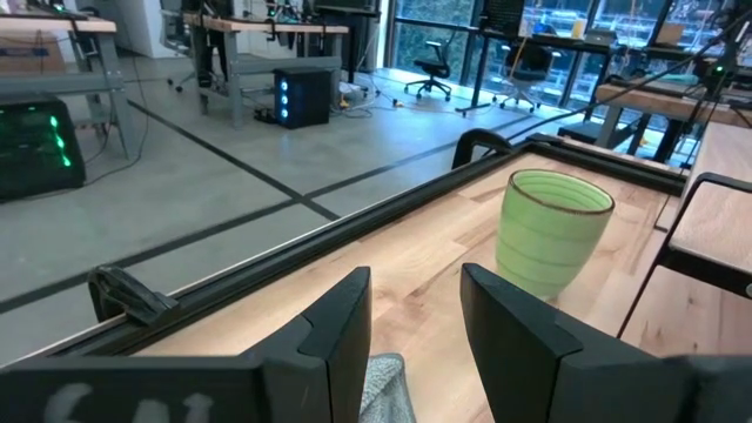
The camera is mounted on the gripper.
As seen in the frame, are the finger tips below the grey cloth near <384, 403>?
no
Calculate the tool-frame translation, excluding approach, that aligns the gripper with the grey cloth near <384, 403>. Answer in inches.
left 0.3 in, down 5.3 in
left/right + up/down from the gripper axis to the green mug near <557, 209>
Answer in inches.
right 5.1 in, down 1.7 in
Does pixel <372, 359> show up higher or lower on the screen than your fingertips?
lower
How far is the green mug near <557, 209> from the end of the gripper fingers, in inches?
9.1 in
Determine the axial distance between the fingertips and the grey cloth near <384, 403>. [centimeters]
8.4 cm
